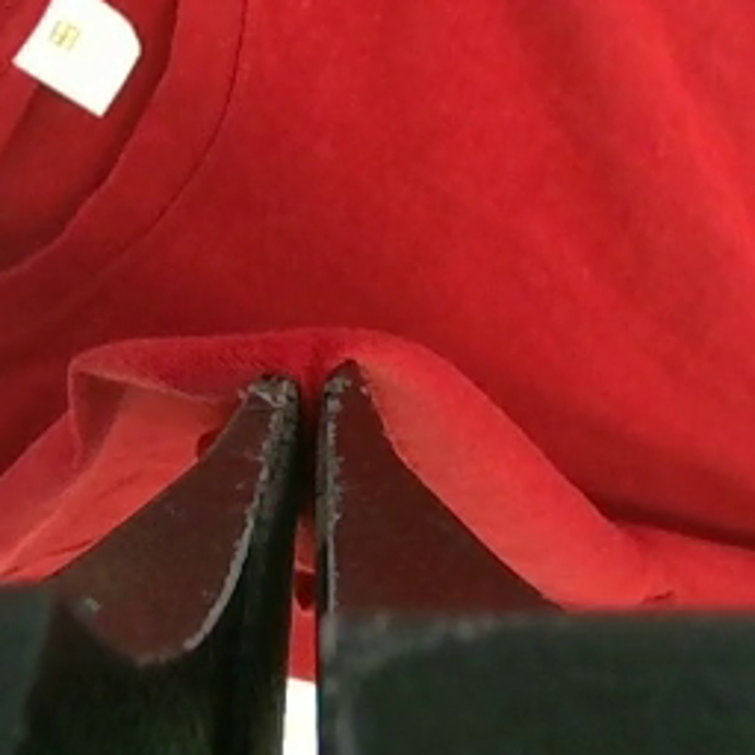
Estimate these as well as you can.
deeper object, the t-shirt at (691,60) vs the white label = t-shirt
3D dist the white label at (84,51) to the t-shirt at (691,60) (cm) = 18
